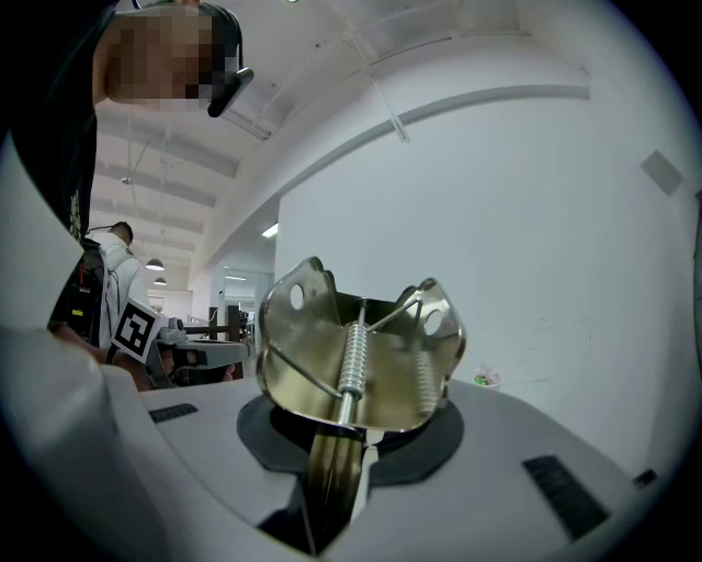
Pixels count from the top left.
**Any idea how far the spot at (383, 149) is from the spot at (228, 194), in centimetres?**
302.0 centimetres

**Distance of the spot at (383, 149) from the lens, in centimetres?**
75.8 centimetres

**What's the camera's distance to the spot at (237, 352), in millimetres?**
196 millimetres

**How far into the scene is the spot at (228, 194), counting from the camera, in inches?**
94.4 inches

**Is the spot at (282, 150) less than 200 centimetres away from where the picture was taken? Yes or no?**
Yes

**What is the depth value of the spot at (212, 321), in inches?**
94.6 inches

